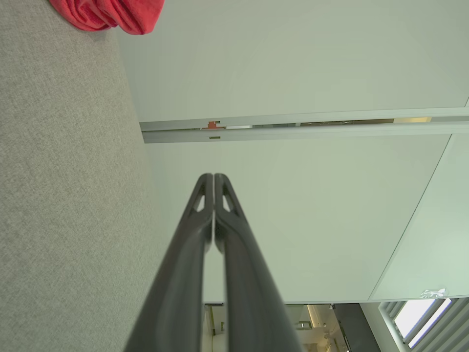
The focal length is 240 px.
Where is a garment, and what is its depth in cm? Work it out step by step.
Position in the image: (95, 15)
Edges: (64, 17), (158, 17)
Span in pixels = 158 − 64 = 94 px
Physical span ≈ 9.3 cm
Distance = focal length × physical span / span in pixels = 240 × 9.3 / 94 = 23.7 cm
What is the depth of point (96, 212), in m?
0.265
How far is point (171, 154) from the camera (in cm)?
80.8
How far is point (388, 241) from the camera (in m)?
0.980
